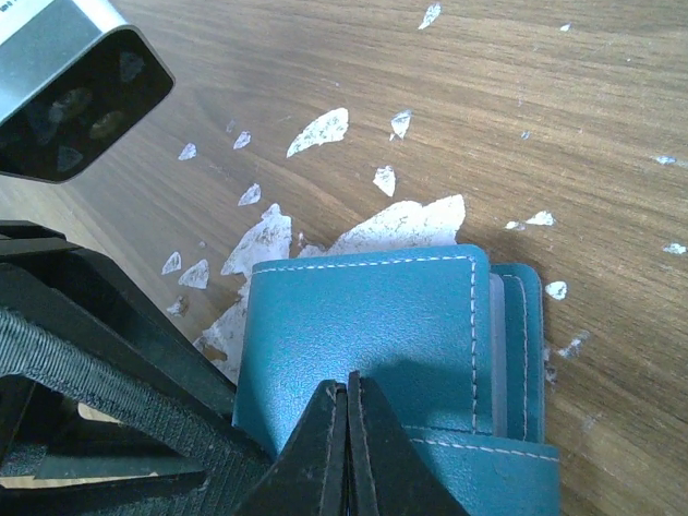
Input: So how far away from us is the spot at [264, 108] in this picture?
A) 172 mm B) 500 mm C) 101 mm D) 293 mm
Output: A
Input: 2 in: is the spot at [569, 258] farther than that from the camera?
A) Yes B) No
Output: A
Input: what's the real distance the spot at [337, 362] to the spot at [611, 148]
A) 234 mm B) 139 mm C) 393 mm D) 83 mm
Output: D
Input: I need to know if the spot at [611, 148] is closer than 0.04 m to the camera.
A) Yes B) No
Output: B
